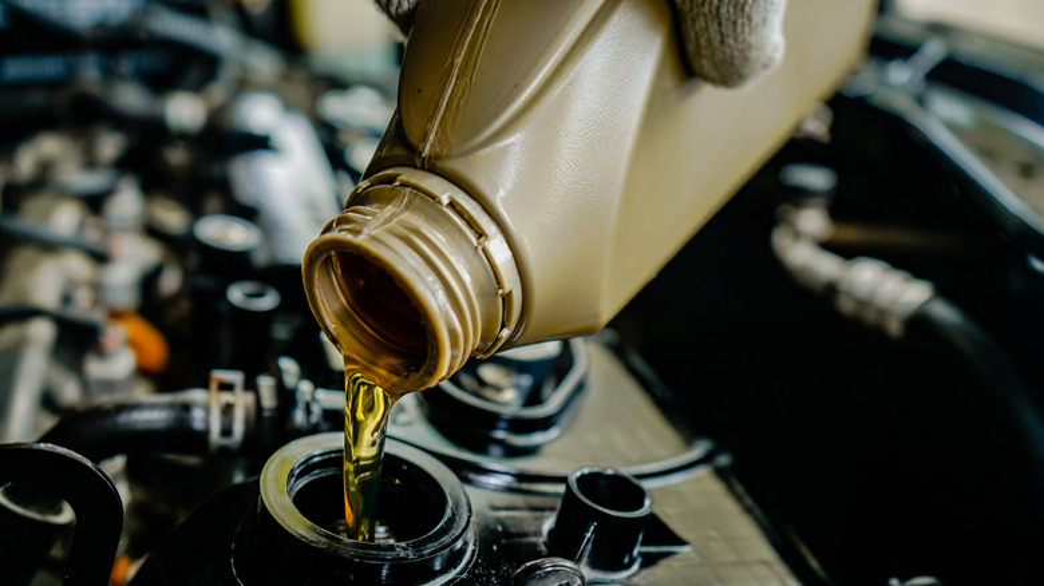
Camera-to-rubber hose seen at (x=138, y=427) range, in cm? 36.5
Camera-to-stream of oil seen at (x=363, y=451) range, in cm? 33.0
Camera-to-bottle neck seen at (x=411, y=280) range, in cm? 27.9
